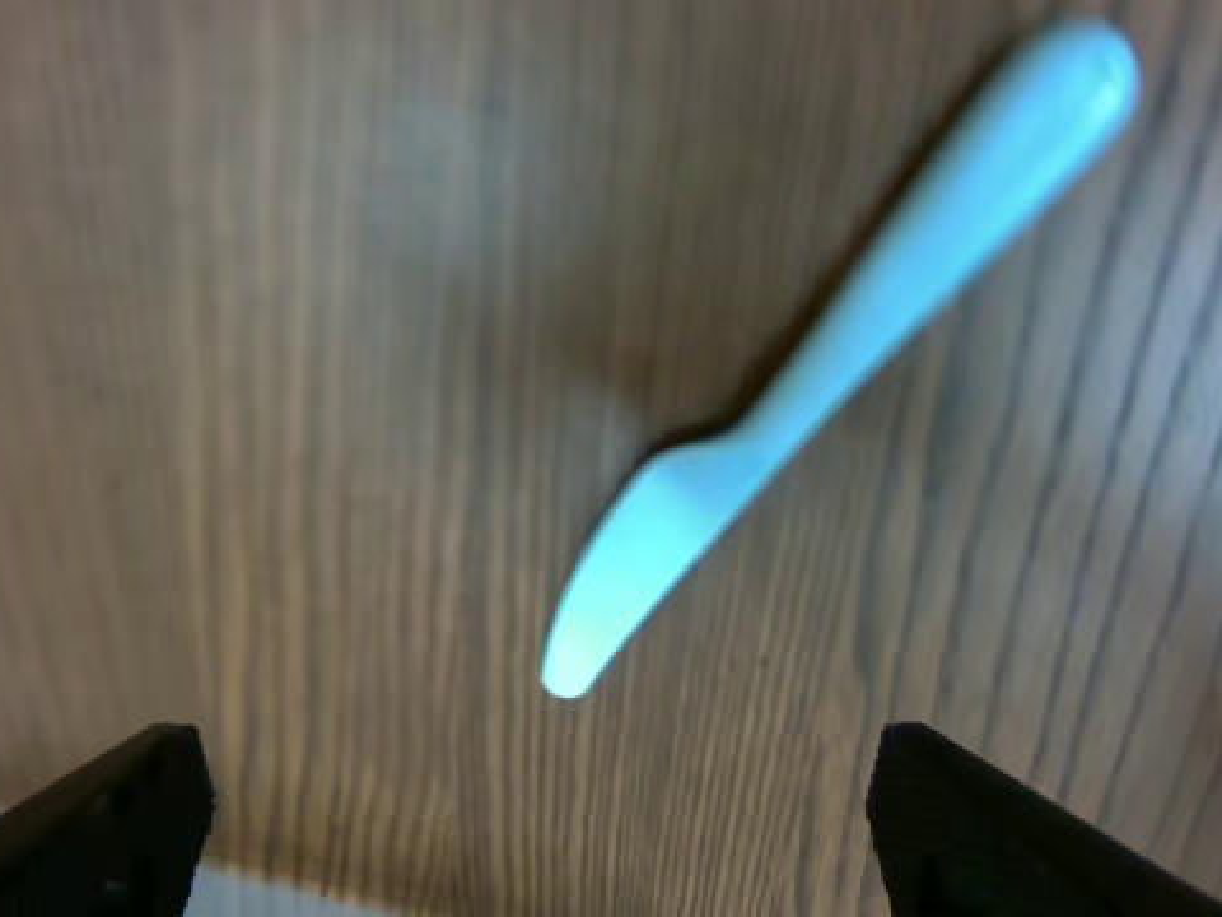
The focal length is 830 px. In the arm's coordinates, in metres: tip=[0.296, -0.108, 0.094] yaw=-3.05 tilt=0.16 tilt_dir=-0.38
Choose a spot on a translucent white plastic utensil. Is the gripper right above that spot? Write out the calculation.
Translucent white plastic utensil: pixel (1052, 110)
Going straight down, the gripper lands at: (591, 453)
Offset right in the picture: about 0.083 m
Offset up in the picture: about 0.073 m
Picture right, in the arm's axes = (cos(yaw), sin(yaw)) = (cos(-3.05), sin(-3.05)) = (-0.996, -0.091)
Picture up, in the arm's axes = (-sin(yaw), cos(yaw)) = (0.091, -0.996)
Move = offset right * picture right + offset up * picture up = 0.083 * (-0.996, -0.091) + 0.073 * (0.091, -0.996) = (-0.076, -0.080) m
Target = tip + move = (0.296, -0.108) + (-0.076, -0.080) = (0.220, -0.188) m
Length of the move = sqrt((-0.076)^2 + (-0.080)^2) = 0.110 m
Lined up (within 0.02 m)? 0.110 >= 0.02, so no
